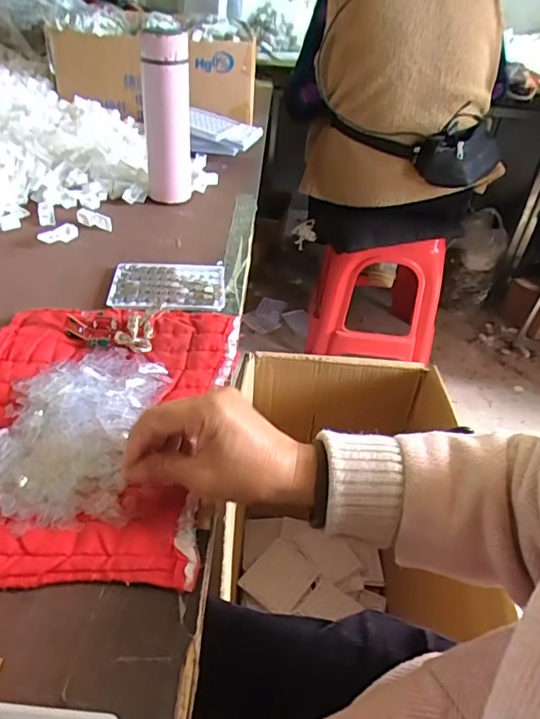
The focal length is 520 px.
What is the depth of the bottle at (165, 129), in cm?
76.0
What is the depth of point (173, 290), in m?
0.612
